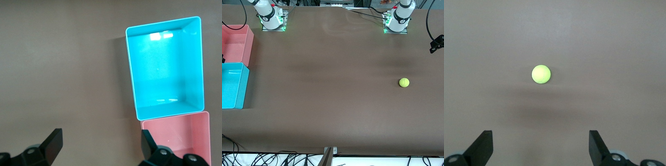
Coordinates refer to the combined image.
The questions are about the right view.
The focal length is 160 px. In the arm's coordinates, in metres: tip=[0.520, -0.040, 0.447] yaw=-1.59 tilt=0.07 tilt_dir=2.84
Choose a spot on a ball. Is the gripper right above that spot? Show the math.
Ball: at (541, 74)
Spot straight below the gripper: (551, 69)
Error right in the picture ≈ -0.033 m
Error up in the picture ≈ -0.008 m
Picture right, in the arm's axes = (cos(yaw), sin(yaw)) = (cos(-1.59), sin(-1.59)) = (-0.019, -1.000)
Picture up, in the arm's axes = (-sin(yaw), cos(yaw)) = (1.000, -0.019)
Move = error right × picture right + error up × picture up = -0.033 × (-0.019, -1.000) + (-0.008) × (1.000, -0.019) = (-0.007, 0.033) m
New position = tip + move = (0.520, -0.040) + (-0.007, 0.033) = (0.513, -0.007) m
Length of the move = √((-0.007)² + 0.033²) = 0.034 m
Lined up (within 0.02 m)? 0.034 ≥ 0.02, so no
